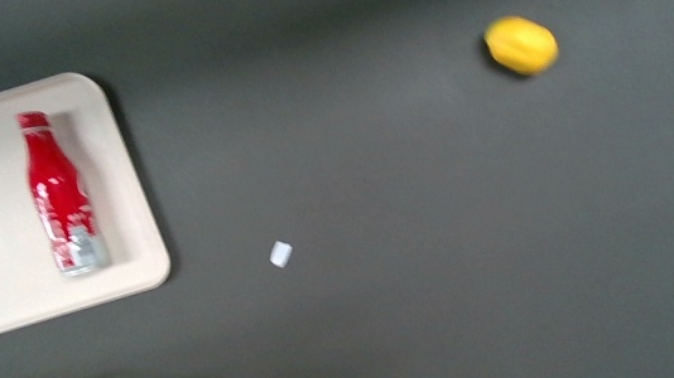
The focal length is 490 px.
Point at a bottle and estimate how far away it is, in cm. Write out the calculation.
Pixel: (54, 180)
Edge pixels: (30, 112), (86, 272)
Size in pixels = √((86 - 30)² + (272 - 112)²) = 170 px
Real size ≈ 19.1 cm
Depth = focal length · real size / size in pixels = 490 · 19.1 / 170 = 55.1 cm
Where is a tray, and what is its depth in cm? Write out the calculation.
Pixel: (27, 292)
Edge pixels: (14, 88), (80, 309)
Size in pixels = √((80 - 14)² + (309 - 88)²) = 231 px
Real size ≈ 26.8 cm
Depth = focal length · real size / size in pixels = 490 · 26.8 / 231 = 56.8 cm
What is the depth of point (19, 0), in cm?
54.3
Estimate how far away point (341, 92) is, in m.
0.563
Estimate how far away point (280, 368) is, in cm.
60.9
